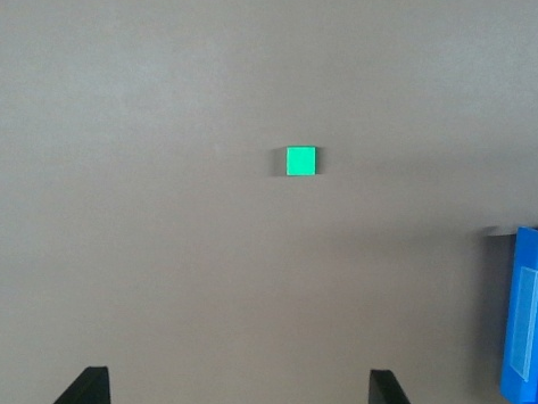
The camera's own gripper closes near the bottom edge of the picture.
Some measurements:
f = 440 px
Question: What's the forward offset of the green cube from the fingertips along the tool axis? (in m) Format: JSON
Answer: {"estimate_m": 0.400}

Question: Tool frame: the green cube's up/down offset from the tool axis? (in m) Format: JSON Positive means down.
Answer: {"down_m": -0.120}

Question: Which way should the end effector shift to line up with the green cube, left or right? Format: JSON
Answer: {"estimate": "right"}

